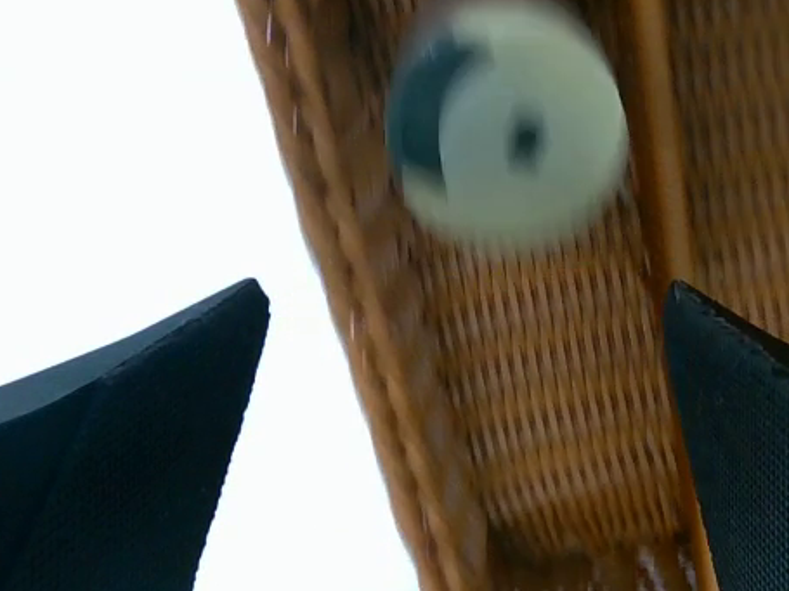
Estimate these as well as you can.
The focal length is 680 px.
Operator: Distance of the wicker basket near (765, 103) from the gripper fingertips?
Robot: The gap is 5.7 inches.
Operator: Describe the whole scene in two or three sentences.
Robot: Two dark, textured gripper fingers reach in from the left and right edges of the view. Beyond them is a brown woven wicker surface with a thick braided edge, next to a bright white area on the left. A blurry, rounded pale object with a dark teal patch and a small dark spot is near the top.
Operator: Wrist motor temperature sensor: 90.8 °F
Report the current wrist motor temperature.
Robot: 90.8 °F
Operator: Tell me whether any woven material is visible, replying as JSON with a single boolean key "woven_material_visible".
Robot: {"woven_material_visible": true}
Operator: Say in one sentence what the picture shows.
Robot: A close view past two dark gripper fingers shows brown wicker weave and a blurry, pale, rounded object with dark markings.
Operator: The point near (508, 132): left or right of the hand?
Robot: Right.
